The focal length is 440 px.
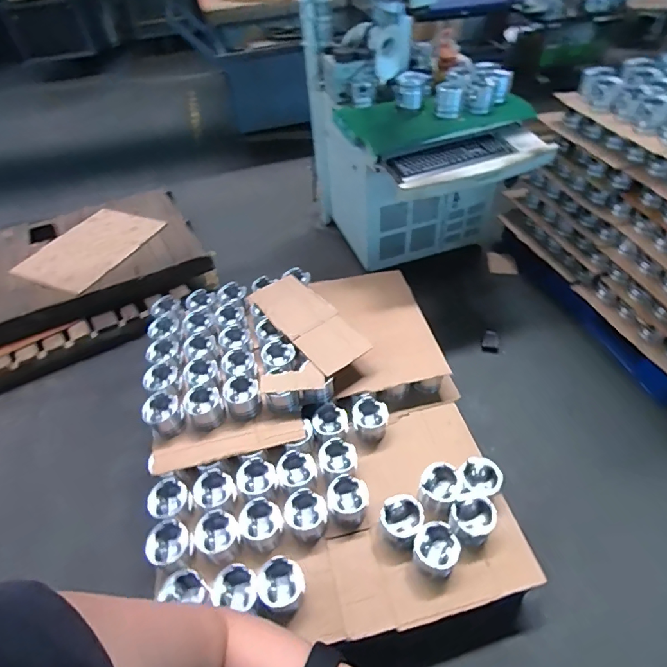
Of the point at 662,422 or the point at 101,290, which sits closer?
the point at 662,422

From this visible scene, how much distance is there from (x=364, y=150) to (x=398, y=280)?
0.544m

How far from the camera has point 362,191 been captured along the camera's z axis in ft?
6.960

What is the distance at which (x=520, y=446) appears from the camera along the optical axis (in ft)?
5.509

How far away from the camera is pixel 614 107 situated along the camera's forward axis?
1.702 m

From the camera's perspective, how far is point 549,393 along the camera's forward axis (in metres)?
1.827

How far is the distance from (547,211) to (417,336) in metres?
1.099

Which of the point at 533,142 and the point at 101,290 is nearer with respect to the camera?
the point at 533,142

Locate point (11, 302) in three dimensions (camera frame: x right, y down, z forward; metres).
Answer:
(-1.524, -0.148, 2.068)

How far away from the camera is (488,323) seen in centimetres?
202.2

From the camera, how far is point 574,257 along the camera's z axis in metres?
1.985

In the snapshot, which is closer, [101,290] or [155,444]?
[155,444]

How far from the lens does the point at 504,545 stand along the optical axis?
1213mm

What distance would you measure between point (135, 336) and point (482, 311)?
1.632 m

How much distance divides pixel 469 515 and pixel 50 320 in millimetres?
1897

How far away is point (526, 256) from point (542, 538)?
4.507 ft

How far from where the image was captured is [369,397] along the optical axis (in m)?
1.476

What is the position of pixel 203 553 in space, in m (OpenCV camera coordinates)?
(-0.351, 0.594, 1.178)

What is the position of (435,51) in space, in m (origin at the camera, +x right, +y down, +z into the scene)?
(0.463, -1.275, 1.971)

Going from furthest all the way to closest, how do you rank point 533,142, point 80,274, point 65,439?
point 80,274 > point 65,439 > point 533,142

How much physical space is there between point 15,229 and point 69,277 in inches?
25.30

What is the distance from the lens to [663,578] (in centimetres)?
127.2

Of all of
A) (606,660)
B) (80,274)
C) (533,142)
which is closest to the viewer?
(606,660)
